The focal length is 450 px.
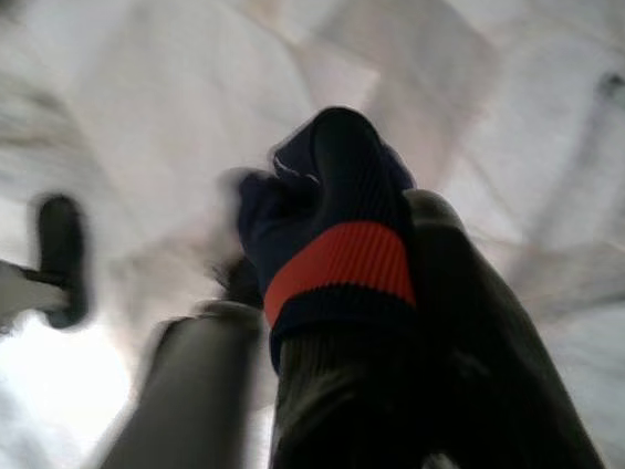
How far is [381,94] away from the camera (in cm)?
64.5

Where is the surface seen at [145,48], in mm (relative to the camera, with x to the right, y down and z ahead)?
(-232, -258, 609)

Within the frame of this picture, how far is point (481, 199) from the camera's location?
68.3 centimetres

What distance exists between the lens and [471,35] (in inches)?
25.74

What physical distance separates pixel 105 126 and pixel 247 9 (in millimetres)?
257

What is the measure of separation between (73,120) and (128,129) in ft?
0.251

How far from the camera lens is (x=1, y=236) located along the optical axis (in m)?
0.638

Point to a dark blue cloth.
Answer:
[327,207]

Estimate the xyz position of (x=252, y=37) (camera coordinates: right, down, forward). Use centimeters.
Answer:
(-8.4, -27.7, 61.9)

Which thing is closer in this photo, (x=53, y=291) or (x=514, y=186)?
(x=53, y=291)

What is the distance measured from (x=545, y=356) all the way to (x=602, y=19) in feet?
3.011

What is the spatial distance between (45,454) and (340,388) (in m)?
0.809

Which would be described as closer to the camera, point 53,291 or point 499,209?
point 53,291

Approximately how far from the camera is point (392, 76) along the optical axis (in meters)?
0.642

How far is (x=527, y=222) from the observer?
693 mm

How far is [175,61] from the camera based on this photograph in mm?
616

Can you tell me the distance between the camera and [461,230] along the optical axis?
0.248 feet
